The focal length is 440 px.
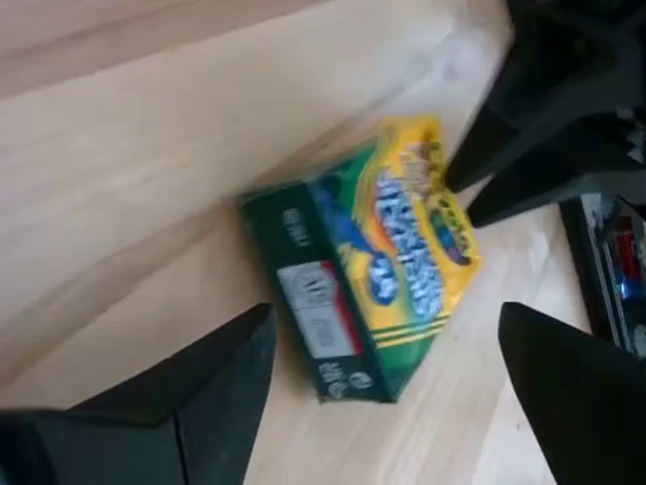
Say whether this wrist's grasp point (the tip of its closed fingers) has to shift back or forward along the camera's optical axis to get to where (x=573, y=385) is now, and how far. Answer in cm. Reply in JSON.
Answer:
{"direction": "back", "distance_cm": 3.4}

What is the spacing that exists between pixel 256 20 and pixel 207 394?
0.411ft

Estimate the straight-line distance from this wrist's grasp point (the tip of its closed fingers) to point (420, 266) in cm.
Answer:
5.0

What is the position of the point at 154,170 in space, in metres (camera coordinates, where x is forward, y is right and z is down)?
(0.115, -0.044, -0.019)

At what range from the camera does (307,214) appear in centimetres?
12.4

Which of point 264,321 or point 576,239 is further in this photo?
point 576,239

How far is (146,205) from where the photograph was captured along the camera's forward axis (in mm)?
113

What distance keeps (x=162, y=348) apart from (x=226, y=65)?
0.281 ft

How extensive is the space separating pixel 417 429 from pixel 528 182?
123 millimetres

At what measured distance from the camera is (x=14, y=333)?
0.295 ft

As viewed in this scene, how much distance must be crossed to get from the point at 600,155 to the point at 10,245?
0.712ft

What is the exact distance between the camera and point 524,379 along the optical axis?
0.092 m

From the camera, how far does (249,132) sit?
14.0 centimetres

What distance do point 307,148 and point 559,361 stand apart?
0.361ft

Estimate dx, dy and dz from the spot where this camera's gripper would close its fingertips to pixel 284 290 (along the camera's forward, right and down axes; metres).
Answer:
(0.026, -0.028, -0.004)

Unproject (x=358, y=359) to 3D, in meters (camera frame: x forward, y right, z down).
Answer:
(0.129, 0.011, 0.035)

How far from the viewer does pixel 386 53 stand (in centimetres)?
20.6

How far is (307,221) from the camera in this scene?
0.124 metres

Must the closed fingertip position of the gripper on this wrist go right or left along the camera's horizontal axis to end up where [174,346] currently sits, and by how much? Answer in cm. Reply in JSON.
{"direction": "left", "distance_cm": 5.5}

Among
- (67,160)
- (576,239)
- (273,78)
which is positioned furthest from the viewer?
(576,239)

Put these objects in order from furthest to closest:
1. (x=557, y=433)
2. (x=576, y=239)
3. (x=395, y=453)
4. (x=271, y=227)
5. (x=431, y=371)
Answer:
(x=576, y=239) > (x=431, y=371) > (x=395, y=453) > (x=271, y=227) > (x=557, y=433)

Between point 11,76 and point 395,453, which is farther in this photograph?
point 395,453

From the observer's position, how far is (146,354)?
0.109 metres

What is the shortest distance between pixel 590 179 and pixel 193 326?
0.179 m

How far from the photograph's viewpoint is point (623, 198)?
0.670 feet

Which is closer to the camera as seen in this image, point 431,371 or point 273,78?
point 273,78

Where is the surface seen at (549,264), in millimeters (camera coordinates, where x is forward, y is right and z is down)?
(366, 197, 19)
